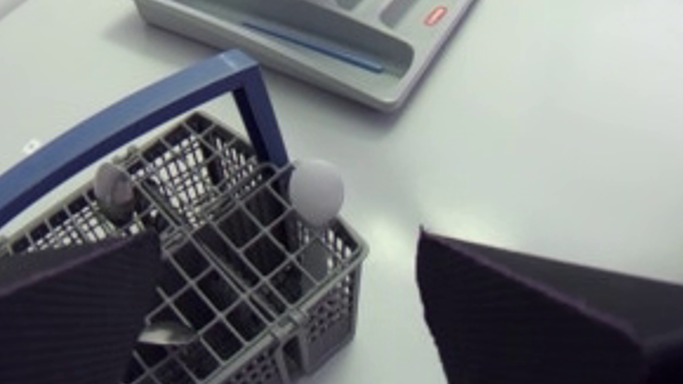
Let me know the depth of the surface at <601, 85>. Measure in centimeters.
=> about 51.2 centimeters
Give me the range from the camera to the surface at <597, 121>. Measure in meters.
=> about 0.482 meters
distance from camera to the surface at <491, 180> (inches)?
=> about 17.5 inches
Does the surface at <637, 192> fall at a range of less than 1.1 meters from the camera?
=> yes
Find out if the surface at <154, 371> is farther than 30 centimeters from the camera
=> no
